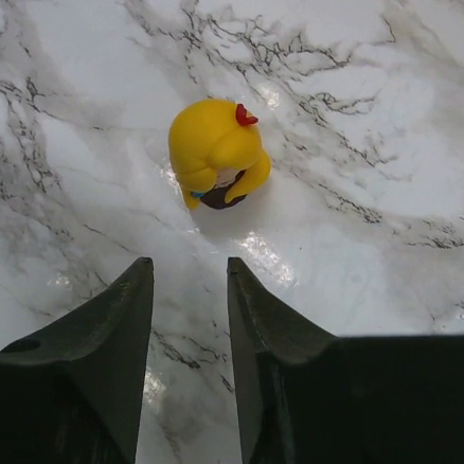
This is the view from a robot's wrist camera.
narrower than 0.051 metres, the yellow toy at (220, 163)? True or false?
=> True.
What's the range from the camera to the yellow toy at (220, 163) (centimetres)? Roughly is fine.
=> 14 centimetres from the camera.
